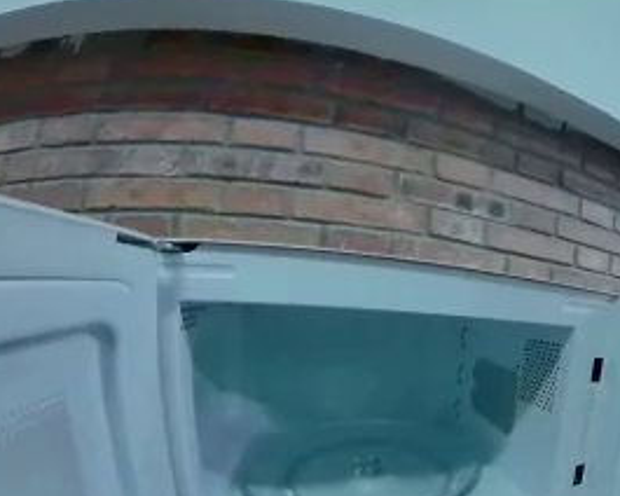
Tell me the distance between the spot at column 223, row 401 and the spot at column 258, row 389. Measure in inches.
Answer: They're about 2.5 in apart.
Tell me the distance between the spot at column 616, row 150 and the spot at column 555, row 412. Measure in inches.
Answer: They're about 32.2 in apart.
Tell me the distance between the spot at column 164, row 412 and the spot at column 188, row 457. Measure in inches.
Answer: They're about 1.5 in apart.
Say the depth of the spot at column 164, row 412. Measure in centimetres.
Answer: I'd say 20.1 cm.
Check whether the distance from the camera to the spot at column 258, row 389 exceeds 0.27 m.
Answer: yes
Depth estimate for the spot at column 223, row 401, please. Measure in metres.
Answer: The depth is 0.399 m.
